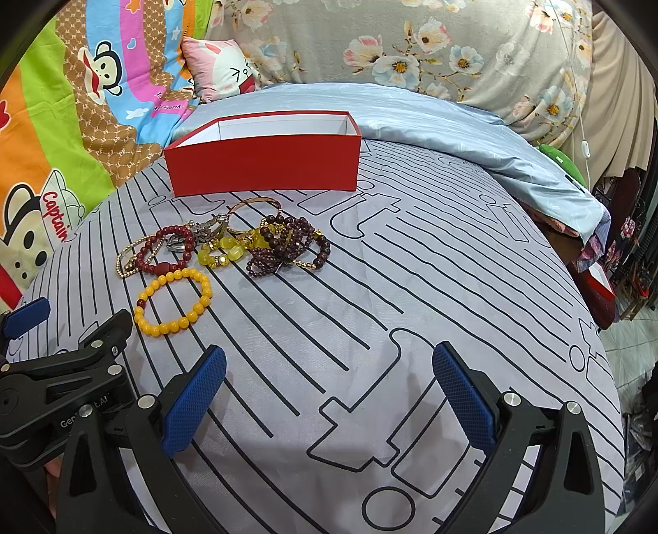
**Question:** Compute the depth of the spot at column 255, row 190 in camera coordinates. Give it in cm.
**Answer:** about 27.4 cm

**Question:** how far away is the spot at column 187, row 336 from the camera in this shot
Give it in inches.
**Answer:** about 5.7 in

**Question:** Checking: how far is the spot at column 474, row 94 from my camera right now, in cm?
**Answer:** about 84.6 cm

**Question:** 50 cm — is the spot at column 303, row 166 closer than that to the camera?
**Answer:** yes

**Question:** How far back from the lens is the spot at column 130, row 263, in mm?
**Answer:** about 185 mm

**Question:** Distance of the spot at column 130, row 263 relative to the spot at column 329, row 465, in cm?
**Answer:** about 23.1 cm

